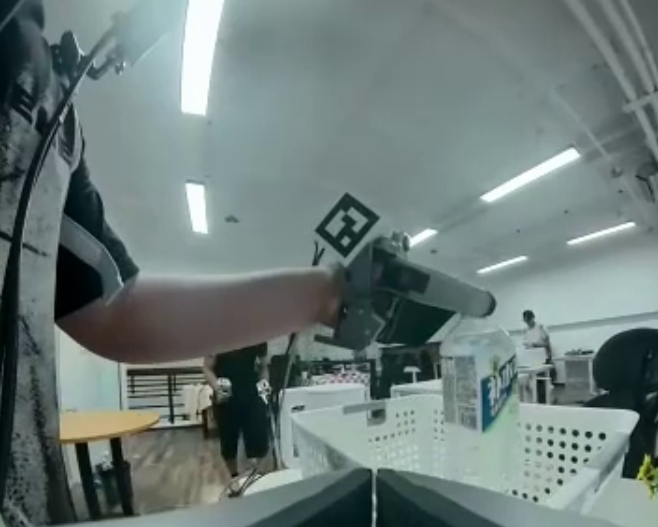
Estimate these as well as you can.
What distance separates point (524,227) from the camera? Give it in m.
5.04 meters
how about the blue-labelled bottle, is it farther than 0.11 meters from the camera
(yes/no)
yes
